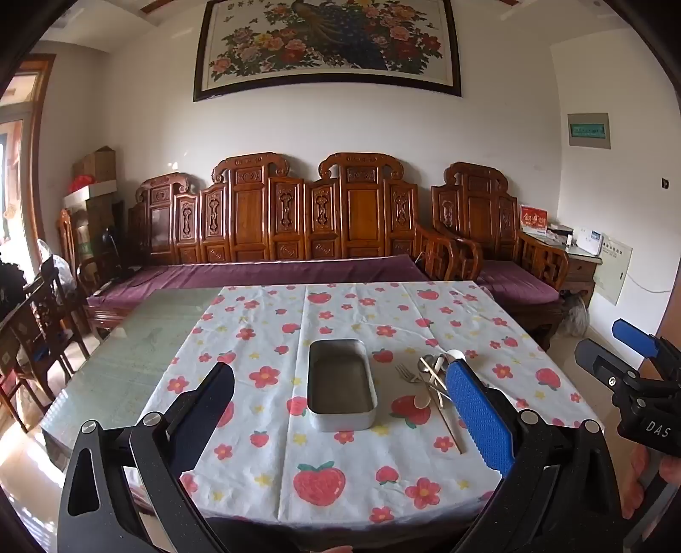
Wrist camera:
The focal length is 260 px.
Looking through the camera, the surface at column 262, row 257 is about 1.6 m away.
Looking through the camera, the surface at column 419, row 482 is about 0.3 m away.
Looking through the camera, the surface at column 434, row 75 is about 1.2 m away.
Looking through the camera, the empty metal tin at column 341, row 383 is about 0.5 m away.
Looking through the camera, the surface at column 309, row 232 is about 1.5 m away.
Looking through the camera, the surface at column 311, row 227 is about 1.5 m away.
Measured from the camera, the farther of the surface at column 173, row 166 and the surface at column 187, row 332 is the surface at column 173, row 166.
